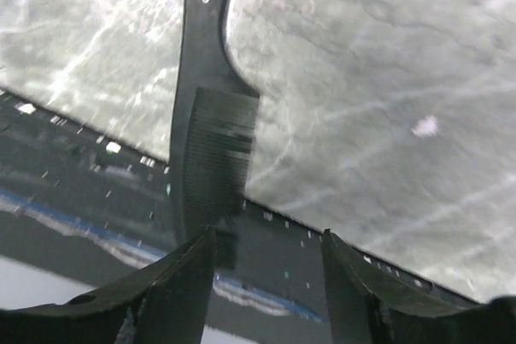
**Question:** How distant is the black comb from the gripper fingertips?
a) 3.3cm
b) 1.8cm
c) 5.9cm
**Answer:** c)

